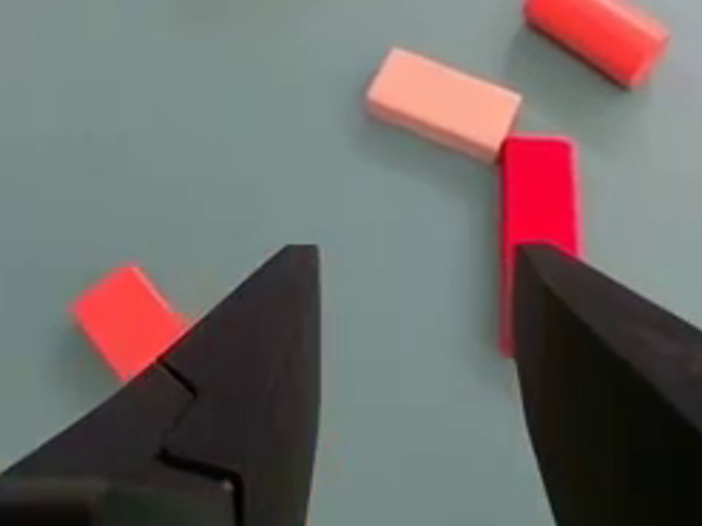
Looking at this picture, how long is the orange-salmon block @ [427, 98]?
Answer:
2.4 in
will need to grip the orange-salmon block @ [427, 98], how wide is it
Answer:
1.2 in
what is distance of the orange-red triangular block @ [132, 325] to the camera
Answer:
13.7 in
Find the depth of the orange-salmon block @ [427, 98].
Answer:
15.7 in
